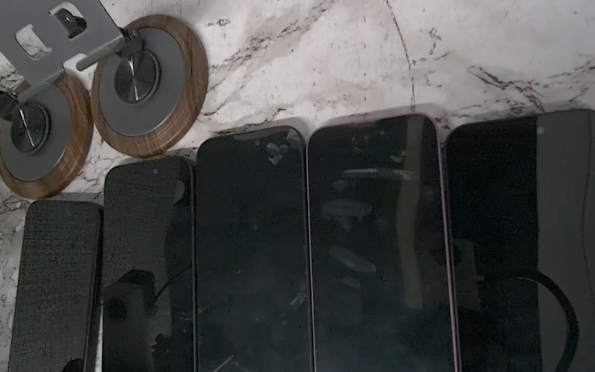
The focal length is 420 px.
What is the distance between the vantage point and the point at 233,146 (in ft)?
0.83

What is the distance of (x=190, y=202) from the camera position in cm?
25.6

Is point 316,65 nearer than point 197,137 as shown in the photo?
Yes

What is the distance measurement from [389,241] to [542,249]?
6.9 cm

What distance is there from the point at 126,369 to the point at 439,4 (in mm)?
273

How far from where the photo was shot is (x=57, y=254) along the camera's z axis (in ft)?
0.94

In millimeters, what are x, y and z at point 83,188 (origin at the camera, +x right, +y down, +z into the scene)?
(-155, 2, 300)

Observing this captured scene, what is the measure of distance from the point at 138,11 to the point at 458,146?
0.24 meters

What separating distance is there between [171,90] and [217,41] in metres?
0.04

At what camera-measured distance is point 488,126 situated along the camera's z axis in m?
0.21

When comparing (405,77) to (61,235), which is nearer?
(405,77)

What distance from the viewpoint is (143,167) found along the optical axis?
0.895 feet

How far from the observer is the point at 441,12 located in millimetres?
234

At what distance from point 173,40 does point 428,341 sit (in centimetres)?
23.0

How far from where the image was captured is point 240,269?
238mm

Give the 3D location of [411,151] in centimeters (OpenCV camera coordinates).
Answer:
(5.8, -1.6, 21.7)

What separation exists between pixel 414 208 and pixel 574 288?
0.08 m

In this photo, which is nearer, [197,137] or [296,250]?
[296,250]

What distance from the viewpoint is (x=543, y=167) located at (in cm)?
19.7

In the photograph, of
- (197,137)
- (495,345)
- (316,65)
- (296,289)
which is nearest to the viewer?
(495,345)

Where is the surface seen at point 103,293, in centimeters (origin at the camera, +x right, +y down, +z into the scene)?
(-12.7, 6.6, 26.9)

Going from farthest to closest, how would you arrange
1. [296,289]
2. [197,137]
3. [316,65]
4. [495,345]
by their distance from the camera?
[197,137]
[316,65]
[296,289]
[495,345]

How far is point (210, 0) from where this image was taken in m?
0.29
